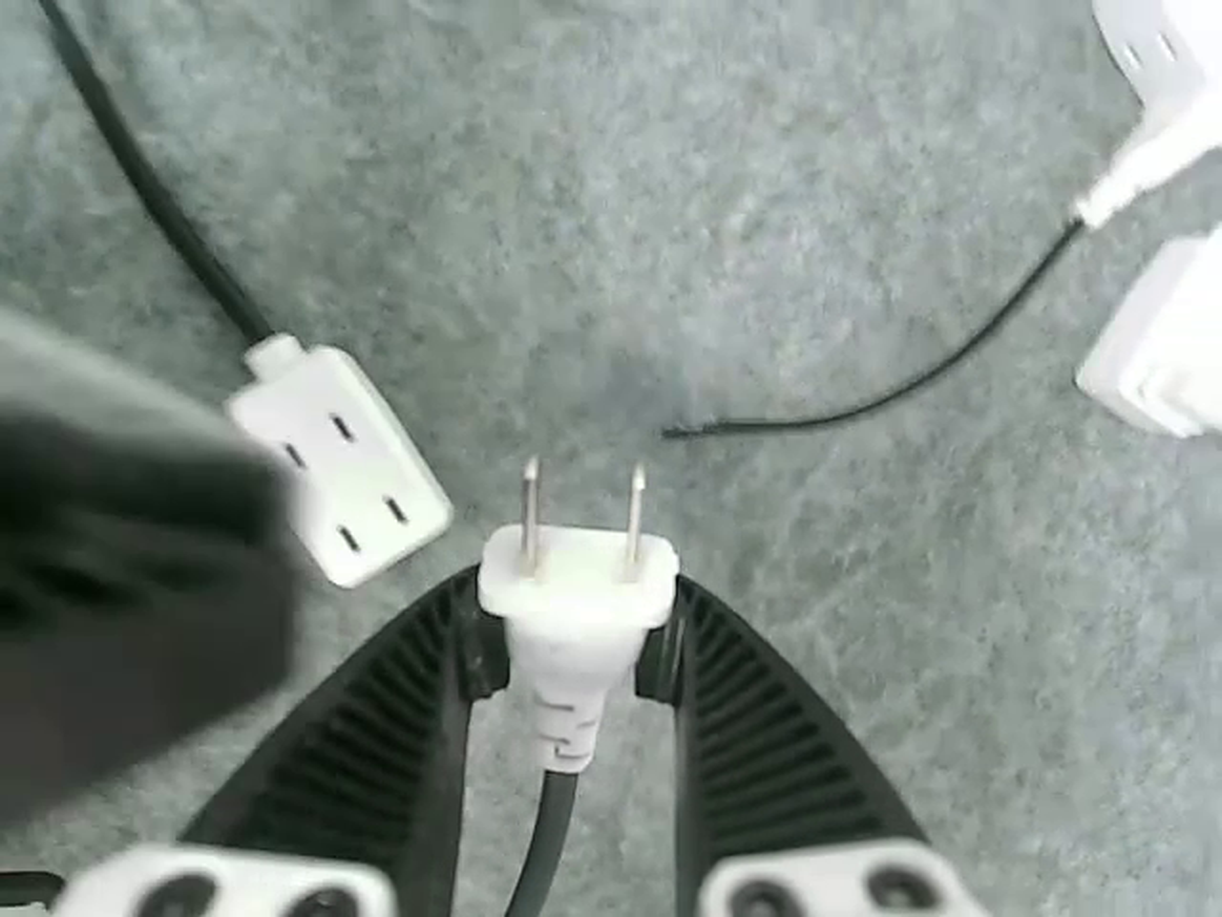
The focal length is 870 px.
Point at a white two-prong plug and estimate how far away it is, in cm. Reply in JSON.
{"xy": [579, 597], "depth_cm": 12.3}
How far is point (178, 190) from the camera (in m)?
0.197
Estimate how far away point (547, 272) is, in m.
0.214
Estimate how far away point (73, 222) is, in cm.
19.3
